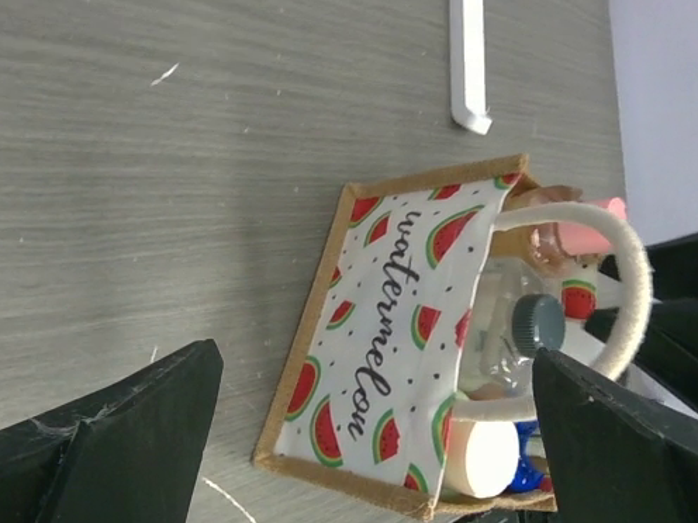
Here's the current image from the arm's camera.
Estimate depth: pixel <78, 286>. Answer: 312 mm.
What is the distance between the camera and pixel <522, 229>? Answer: 314 mm.
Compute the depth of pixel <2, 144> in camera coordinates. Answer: 296 mm.
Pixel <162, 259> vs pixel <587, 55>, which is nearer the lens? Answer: Pixel <162, 259>.
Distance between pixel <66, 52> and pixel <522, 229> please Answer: 275 mm.
